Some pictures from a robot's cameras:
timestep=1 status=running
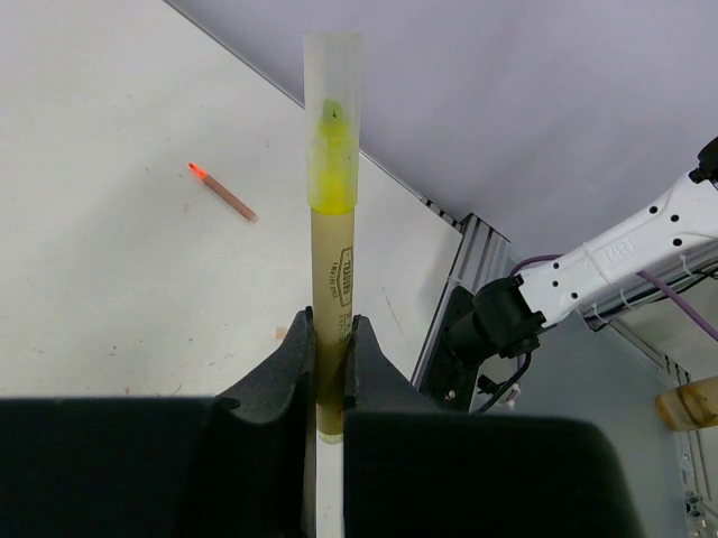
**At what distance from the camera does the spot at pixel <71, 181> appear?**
Estimated at 457 millimeters.

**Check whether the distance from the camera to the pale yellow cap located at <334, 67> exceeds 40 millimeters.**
Yes.

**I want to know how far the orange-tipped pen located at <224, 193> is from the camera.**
Estimated at 543 millimeters.

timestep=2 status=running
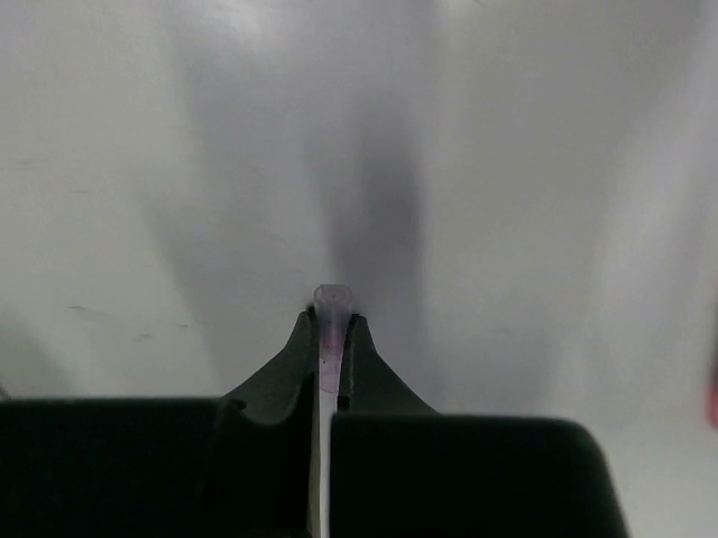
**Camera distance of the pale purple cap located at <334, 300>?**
Depth: 142 millimeters.

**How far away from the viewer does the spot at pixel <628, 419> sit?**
174 millimeters, roughly.

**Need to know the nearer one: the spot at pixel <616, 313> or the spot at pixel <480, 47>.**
The nearer one is the spot at pixel <480, 47>.

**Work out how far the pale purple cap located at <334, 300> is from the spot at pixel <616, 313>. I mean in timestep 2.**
It's about 94 millimeters.

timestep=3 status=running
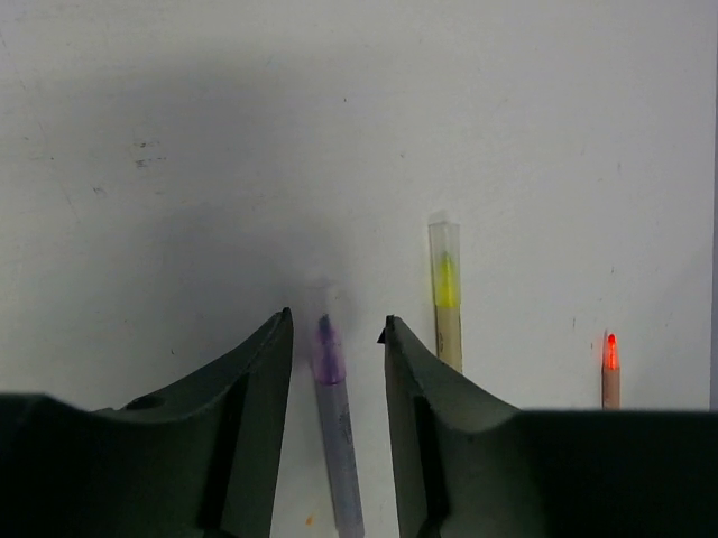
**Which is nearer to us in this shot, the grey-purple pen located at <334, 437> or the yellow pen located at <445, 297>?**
The grey-purple pen, by the look of it.

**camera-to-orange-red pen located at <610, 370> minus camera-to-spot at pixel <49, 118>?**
About 210 millimeters further away.

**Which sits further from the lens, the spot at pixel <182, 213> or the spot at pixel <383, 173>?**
The spot at pixel <383, 173>.

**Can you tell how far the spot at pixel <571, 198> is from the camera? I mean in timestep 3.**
Estimated at 272 millimeters.

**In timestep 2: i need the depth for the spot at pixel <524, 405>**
I'd estimate 171 millimeters.

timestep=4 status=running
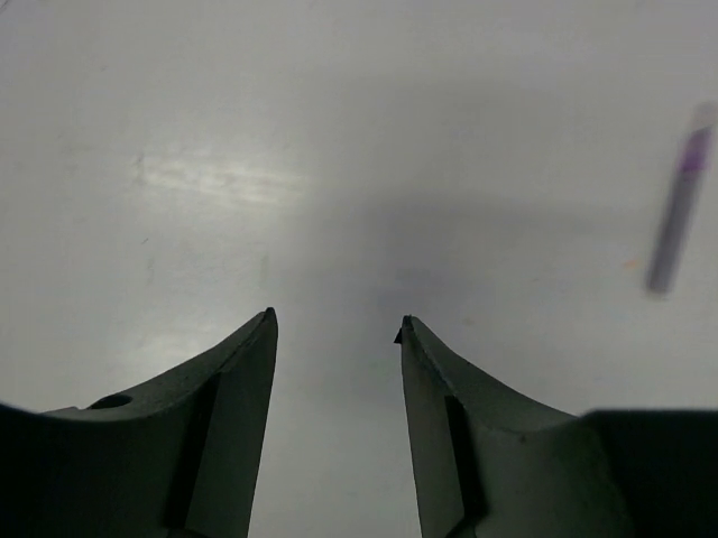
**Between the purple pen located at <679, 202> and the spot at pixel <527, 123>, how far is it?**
I get 115 millimeters.

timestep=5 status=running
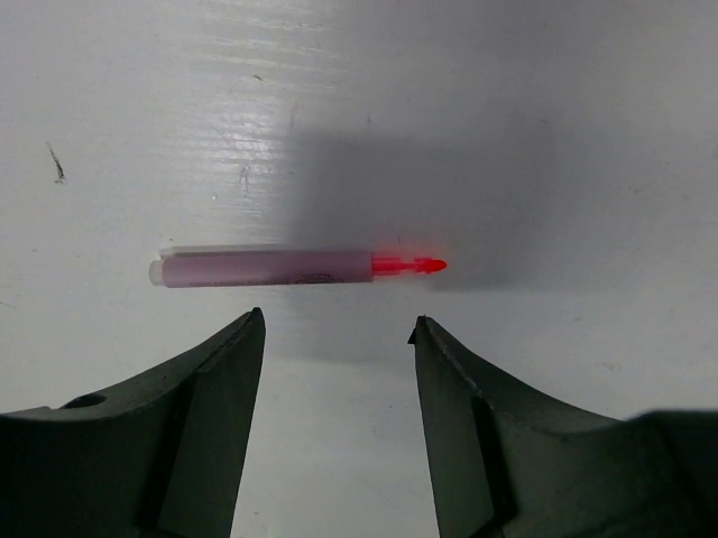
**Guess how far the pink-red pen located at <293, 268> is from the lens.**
155 millimeters.

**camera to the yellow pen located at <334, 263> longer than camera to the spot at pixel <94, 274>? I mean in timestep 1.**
No.

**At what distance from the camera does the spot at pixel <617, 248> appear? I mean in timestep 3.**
Around 318 millimeters.

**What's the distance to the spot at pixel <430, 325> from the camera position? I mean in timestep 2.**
Depth: 152 millimeters.

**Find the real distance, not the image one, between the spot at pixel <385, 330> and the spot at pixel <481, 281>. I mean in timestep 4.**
About 66 millimeters apart.

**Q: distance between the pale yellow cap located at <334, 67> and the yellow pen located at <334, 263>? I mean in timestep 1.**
45 millimeters

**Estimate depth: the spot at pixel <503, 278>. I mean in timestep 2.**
Approximately 140 millimeters.

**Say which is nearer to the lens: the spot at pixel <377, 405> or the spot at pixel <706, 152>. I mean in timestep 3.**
The spot at pixel <377, 405> is closer to the camera.

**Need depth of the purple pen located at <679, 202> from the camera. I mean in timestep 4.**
Depth: 278 millimeters.

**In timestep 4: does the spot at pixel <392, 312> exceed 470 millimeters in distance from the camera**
No.

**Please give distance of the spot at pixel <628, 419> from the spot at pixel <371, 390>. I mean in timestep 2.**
Just about 144 millimeters.

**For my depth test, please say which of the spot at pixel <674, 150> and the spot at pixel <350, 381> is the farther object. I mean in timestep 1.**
I'd go with the spot at pixel <674, 150>.

